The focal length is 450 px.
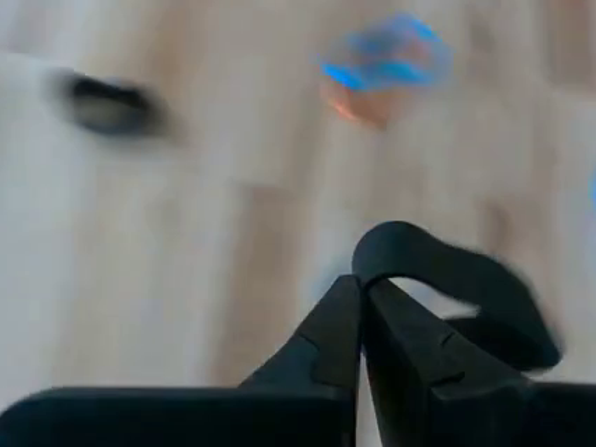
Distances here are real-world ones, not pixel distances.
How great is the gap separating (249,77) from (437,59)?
0.393ft

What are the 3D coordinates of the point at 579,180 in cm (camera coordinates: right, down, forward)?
(16.9, -2.6, 26.1)

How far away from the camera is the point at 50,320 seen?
0.24 meters

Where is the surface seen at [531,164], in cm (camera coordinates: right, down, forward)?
(14.0, -3.6, 26.3)

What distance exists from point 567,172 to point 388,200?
4.40 inches

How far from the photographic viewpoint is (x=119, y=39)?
284 mm

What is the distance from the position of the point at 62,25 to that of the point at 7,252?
144mm

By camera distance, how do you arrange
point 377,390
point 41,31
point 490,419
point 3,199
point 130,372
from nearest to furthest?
point 490,419
point 377,390
point 130,372
point 3,199
point 41,31

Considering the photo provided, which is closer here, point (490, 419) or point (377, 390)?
point (490, 419)

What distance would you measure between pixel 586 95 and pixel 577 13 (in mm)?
63

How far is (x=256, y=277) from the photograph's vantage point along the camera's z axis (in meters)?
0.24

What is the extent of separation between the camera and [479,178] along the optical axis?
0.857 feet

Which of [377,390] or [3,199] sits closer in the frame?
[377,390]

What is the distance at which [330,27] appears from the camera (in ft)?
0.94

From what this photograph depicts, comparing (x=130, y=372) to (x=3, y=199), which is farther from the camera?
(x=3, y=199)

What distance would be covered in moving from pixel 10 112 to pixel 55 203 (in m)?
0.07

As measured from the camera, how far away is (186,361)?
23.4 cm

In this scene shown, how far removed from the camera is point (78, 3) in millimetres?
291

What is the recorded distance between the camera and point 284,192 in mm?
258

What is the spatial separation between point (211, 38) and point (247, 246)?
5.35 inches

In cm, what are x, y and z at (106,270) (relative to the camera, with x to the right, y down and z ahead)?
(-10.1, 2.5, 24.6)

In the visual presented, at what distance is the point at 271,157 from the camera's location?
263 mm

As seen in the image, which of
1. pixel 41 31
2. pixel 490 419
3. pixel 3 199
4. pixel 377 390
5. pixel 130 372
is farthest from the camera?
pixel 41 31
